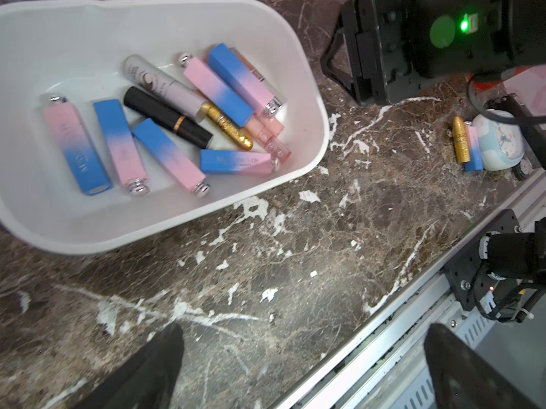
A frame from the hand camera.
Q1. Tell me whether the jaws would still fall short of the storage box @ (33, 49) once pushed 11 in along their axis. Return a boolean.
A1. false

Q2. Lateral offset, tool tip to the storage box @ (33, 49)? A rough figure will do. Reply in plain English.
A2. I need to move sideways to line up with the storage box @ (33, 49), and the move is 0.20 m to the left.

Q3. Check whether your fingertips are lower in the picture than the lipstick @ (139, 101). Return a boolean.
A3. True.

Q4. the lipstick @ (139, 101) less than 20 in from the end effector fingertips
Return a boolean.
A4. true

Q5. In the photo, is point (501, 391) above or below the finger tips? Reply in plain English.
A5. Point (501, 391) appears below the finger tips in the photo.

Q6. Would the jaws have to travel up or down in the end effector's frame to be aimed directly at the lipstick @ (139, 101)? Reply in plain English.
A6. For pointing at the lipstick @ (139, 101), the required vertical shift in gripper coordinates is up.

